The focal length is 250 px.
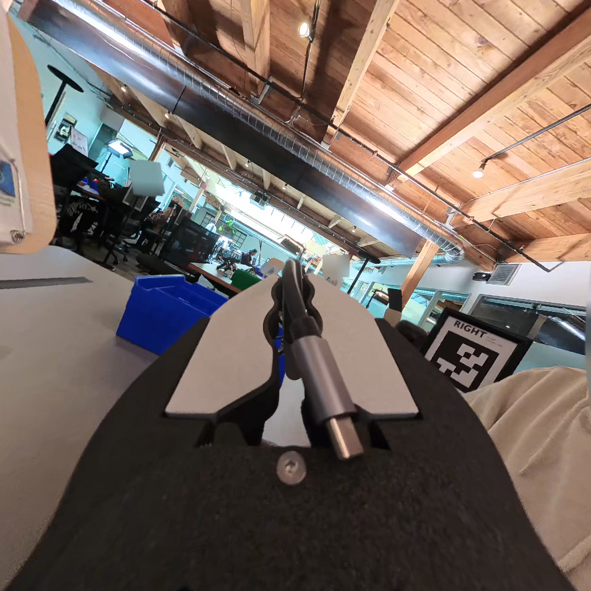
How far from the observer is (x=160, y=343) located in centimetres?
41.0

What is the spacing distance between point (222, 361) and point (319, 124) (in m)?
4.64

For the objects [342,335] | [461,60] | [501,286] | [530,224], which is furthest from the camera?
[501,286]

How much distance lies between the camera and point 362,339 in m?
0.09

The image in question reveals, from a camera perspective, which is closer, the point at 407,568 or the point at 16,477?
the point at 407,568

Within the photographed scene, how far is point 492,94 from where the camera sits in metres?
2.24

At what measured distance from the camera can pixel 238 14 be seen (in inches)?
117.72

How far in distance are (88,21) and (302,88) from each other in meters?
2.93

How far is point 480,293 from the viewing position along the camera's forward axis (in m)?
4.46

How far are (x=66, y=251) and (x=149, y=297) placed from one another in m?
0.46

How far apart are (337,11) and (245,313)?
362.7 cm

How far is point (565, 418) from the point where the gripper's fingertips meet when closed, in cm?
47.9

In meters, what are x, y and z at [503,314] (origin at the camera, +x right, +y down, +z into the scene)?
(3.426, 0.312, 4.086)

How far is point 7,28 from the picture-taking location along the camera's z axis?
0.779ft

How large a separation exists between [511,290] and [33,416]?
526.2cm

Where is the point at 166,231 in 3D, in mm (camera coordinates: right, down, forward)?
(-2134, -1061, 4118)

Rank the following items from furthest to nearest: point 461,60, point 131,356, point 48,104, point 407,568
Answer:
point 48,104, point 461,60, point 131,356, point 407,568

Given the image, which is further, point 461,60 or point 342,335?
point 461,60

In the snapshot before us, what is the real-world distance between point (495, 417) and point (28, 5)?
7028 millimetres

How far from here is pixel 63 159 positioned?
82.89 inches

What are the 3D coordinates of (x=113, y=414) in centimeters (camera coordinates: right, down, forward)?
(-4.6, 3.0, 6.2)

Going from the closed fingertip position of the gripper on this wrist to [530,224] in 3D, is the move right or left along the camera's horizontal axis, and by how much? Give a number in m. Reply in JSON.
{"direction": "right", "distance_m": 3.510}

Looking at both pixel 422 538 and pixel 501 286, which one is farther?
pixel 501 286

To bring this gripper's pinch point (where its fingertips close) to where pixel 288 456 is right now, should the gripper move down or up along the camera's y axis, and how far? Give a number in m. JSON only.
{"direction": "down", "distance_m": 0.043}

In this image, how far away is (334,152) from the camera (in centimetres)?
413.9

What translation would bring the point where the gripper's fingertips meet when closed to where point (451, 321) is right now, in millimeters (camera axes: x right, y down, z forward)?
(528, 98, 693)

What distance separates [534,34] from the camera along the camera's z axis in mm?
1855
